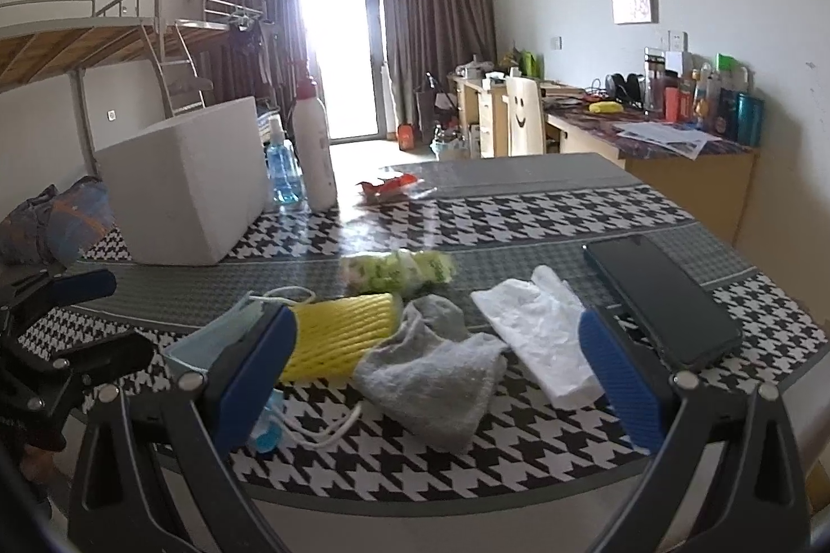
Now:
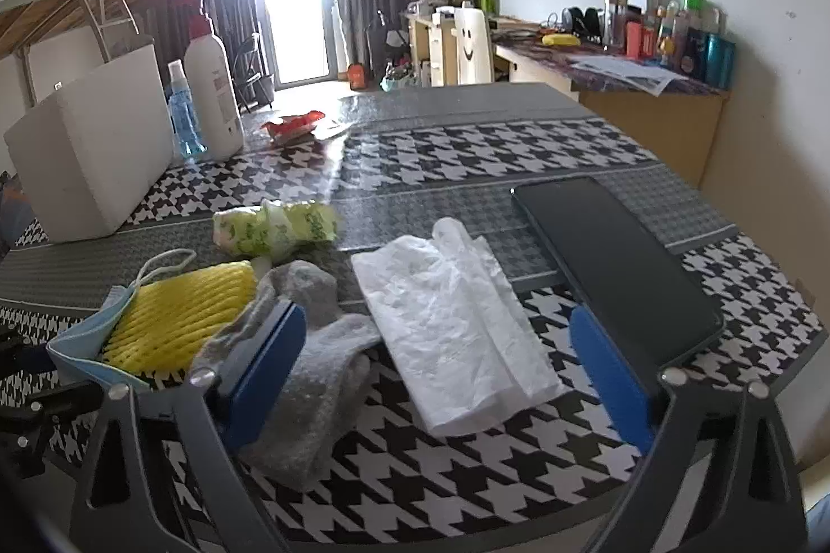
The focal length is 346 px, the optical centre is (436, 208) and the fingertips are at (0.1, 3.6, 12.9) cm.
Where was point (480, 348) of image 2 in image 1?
[579, 348]
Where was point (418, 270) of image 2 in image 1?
[525, 302]
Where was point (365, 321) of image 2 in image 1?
[492, 337]
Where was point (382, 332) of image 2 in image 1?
[509, 342]
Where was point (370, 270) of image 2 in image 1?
[488, 302]
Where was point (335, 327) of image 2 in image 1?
[474, 340]
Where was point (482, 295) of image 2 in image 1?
[576, 316]
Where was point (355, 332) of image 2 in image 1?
[490, 342]
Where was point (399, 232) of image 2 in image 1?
[501, 277]
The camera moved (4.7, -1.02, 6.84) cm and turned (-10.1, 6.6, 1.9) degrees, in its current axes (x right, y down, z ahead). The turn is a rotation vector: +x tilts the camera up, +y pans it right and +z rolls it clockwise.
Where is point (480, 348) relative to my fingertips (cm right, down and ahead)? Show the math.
Same point in image 1: (579, 348)
Lens distortion: too large to triangulate
Estimated depth ≈ 13.1 cm
Right of the camera ≈ 1.8 cm
Down from the camera ≈ 5.6 cm
From the fingertips = (right, down, depth) - fingertips = (1.8, 5.6, 13.1) - (0.1, 3.6, 12.9) = (1.7, 2.0, 0.2) cm
Between the fingers? no
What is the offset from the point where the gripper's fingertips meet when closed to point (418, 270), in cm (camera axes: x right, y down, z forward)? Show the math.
Same point in image 1: (525, 302)
Lens distortion: too large to triangulate
Estimated depth ≈ 17.8 cm
Right of the camera = (x - centre x) × depth / focal length = (418 - 436) × 17.8 / 346 = -0.9 cm
Down from the camera = (y - centre y) × depth / focal length = (270 - 208) × 17.8 / 346 = 3.2 cm
From the fingertips = (right, down, depth) - fingertips = (-0.9, 3.2, 17.8) - (0.1, 3.6, 12.9) = (-1.0, -0.4, 4.9) cm
Between the fingers? no
